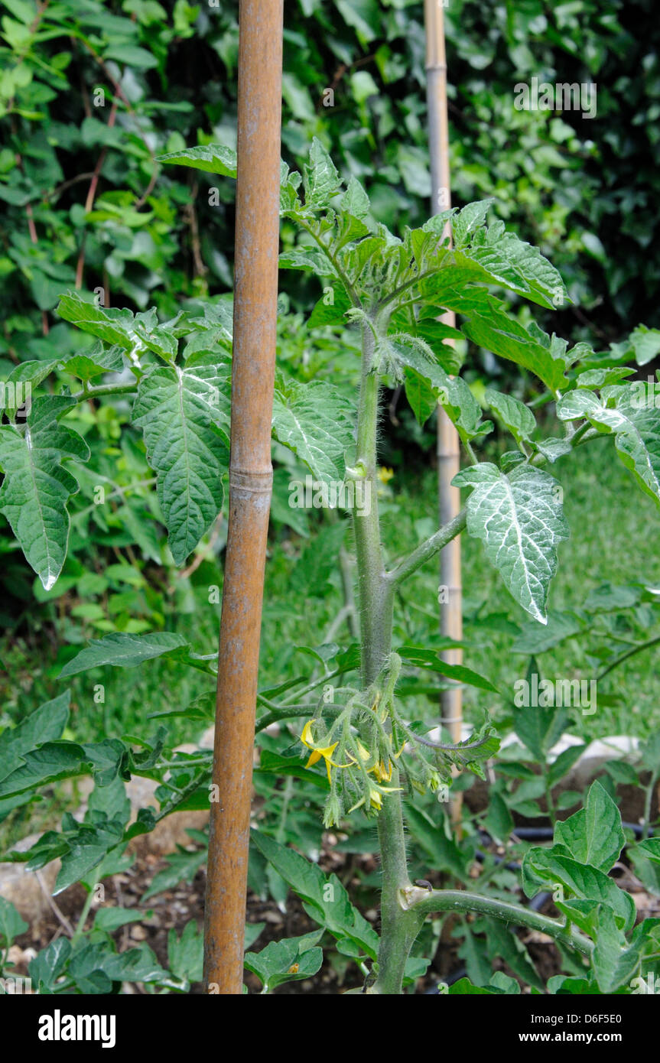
The segment joining pixel (427,248) and the tomato plant main stem near (374,660) has a length of 9 inches.
The range from the camera to the tomato plant main stem near (374,660) is 31 inches.
Measured point to point, pixel (229,737) and the flower cluster near (381,749) are 3 inches apart.
